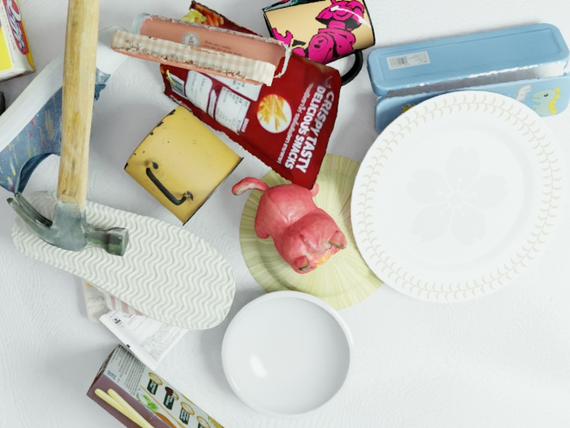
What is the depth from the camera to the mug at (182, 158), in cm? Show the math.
Edges: (211, 129), (152, 196)
Real size across the view ≈ 9.6 cm
Size in the image = √((211 − 152)² + (196 − 129)²) = 89 px
Focal length ≈ 790 px
Depth = focal length × real size ÷ size in the image = 790 × 9.6 ÷ 89 = 85.2 cm
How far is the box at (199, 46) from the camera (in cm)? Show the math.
Edges: (114, 30), (286, 66)
Real size across the view ≈ 17.6 cm
Size in the image = √((286 − 114)² + (66 − 30)²) = 176 px
Depth = focal length × real size ÷ size in the image = 790 × 17.6 ÷ 176 = 79.0 cm
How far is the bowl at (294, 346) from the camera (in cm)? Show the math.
Edges: (221, 352), (351, 352)
Real size across the view ≈ 14.9 cm
Size in the image = 351 − 221 = 130 px
Depth = focal length × real size ÷ size in the image = 790 × 14.9 ÷ 130 = 90.5 cm
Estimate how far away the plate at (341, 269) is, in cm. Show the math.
Edges: (335, 155), (335, 309)
Real size across the view ≈ 17.5 cm
Size in the image = 309 − 155 = 154 px
Depth = focal length × real size ÷ size in the image = 790 × 17.5 ÷ 154 = 89.8 cm
